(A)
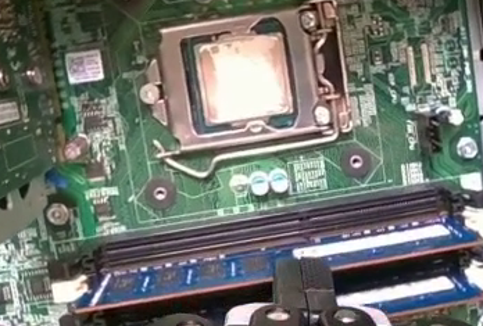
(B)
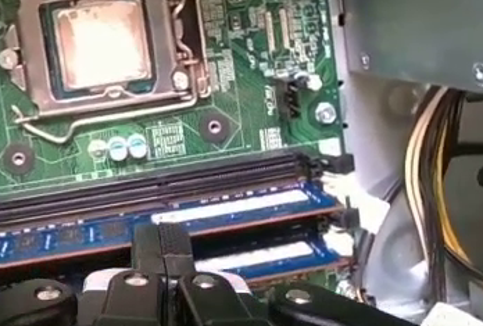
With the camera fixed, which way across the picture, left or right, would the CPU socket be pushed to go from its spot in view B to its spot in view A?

Right.

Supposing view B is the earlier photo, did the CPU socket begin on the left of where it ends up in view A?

Yes.

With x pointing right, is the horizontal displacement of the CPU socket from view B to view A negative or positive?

Positive.

